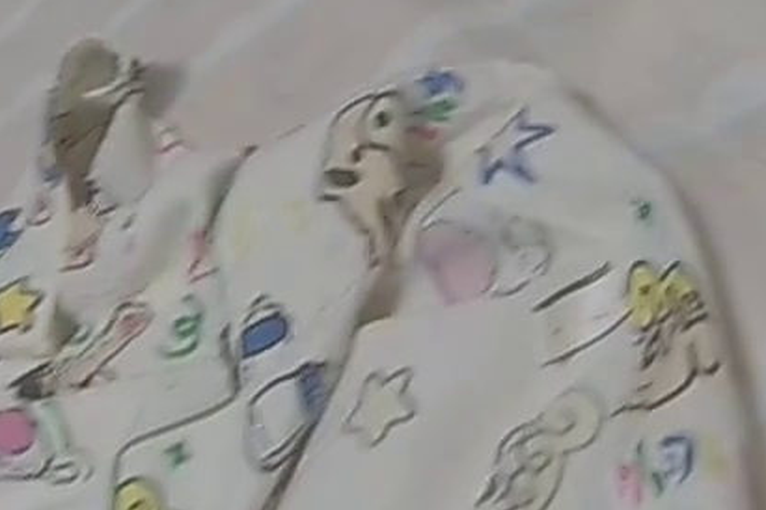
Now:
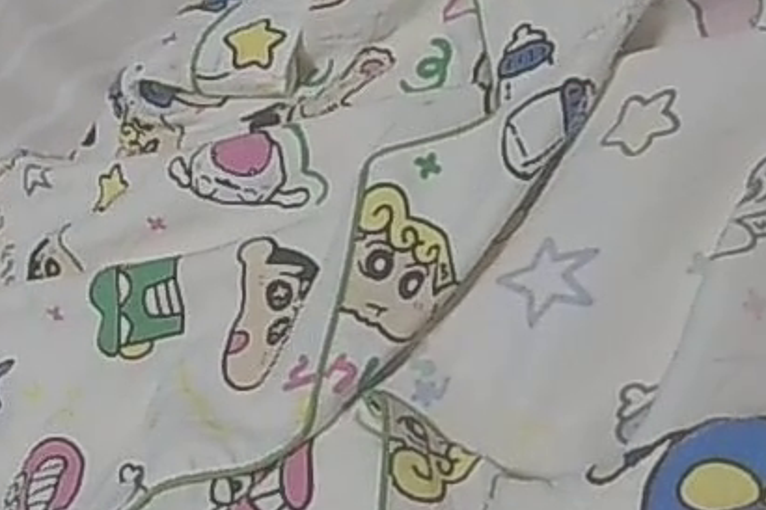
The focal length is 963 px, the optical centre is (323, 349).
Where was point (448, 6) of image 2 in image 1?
[191, 268]
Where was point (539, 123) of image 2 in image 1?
[279, 411]
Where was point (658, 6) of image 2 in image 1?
[391, 272]
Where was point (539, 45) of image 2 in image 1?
[276, 321]
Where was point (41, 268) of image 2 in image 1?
out of view
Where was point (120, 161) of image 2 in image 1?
out of view
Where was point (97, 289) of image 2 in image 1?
out of view
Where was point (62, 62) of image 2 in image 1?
out of view
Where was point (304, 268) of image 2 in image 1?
out of view
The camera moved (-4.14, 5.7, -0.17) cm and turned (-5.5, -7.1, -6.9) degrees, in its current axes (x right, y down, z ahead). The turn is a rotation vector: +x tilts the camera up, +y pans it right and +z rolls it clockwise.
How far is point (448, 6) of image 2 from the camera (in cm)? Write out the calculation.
Same point in image 1: (191, 268)
Lens distortion: too large to triangulate
Depth ≈ 31.2 cm
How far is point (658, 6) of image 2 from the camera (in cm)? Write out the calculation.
Same point in image 1: (391, 272)
Lens distortion: too large to triangulate
Depth ≈ 26.2 cm
